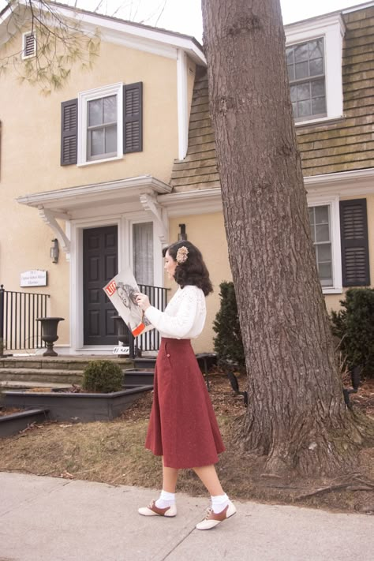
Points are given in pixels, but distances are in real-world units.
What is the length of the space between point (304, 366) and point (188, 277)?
1189 mm

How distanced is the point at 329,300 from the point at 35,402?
4.42m

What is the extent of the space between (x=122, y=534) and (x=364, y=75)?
25.4 feet

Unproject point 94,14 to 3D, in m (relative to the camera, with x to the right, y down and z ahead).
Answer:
(-1.75, -5.01, 10.05)

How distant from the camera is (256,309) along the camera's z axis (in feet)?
13.3

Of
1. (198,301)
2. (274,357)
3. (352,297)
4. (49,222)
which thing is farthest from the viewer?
(49,222)

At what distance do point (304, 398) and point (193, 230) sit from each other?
534cm

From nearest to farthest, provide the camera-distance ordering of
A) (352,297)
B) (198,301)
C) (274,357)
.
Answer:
(198,301)
(274,357)
(352,297)

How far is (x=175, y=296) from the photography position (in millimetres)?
3418

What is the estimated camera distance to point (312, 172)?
8.04 meters

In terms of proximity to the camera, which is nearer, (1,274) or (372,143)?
(372,143)

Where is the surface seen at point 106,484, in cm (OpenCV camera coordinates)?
(-63, 158, 413)

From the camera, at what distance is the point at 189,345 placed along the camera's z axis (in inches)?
136

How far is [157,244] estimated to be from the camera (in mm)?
9234

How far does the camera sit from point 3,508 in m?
3.73

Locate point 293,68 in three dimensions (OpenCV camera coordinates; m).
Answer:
(1.81, -3.63, 9.12)

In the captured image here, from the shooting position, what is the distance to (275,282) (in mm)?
3996

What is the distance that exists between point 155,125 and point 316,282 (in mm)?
6263

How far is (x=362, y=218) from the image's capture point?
25.9ft

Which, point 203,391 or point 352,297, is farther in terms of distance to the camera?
point 352,297

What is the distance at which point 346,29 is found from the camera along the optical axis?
9.01 metres

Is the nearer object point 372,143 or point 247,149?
point 247,149

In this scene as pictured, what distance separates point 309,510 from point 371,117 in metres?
6.40
